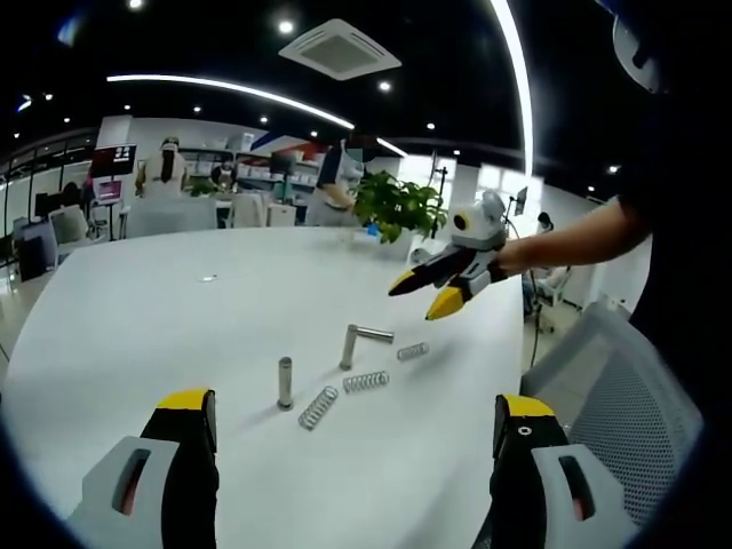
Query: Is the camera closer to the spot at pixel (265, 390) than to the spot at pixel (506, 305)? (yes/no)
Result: Yes.
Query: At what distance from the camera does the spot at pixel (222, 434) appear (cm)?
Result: Approx. 15.2 cm.
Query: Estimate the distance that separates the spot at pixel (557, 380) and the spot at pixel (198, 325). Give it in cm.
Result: Approx. 52.5 cm.
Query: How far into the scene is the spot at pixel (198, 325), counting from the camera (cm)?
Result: Approx. 29.1 cm.
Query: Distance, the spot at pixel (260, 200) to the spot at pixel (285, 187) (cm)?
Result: Approx. 137.7 cm.
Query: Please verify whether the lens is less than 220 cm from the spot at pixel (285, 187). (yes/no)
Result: No.
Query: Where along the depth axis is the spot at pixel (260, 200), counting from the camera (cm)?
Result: Approx. 248.3 cm.
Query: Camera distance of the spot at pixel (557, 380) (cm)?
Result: Approx. 24.0 cm.
